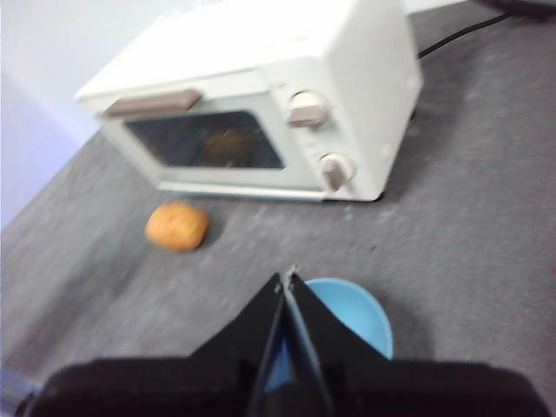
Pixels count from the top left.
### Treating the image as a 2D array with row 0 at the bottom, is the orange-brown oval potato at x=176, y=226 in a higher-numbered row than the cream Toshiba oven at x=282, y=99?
No.

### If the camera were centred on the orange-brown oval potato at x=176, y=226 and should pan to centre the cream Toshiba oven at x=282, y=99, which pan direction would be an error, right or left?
Left.

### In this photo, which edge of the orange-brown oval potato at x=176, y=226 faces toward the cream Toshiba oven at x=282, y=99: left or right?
Right.

